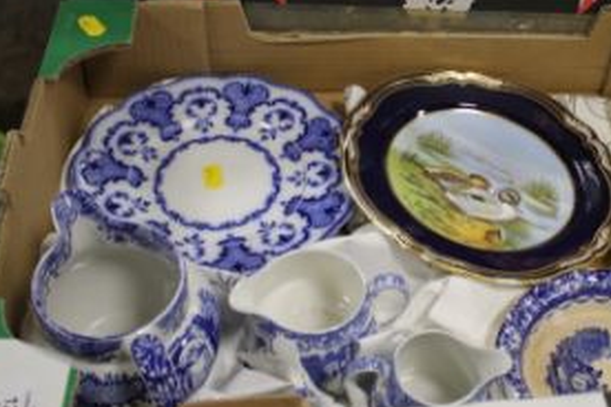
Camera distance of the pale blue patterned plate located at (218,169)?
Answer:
Approx. 1015mm.
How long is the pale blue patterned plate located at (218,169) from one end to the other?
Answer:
Approx. 226mm.
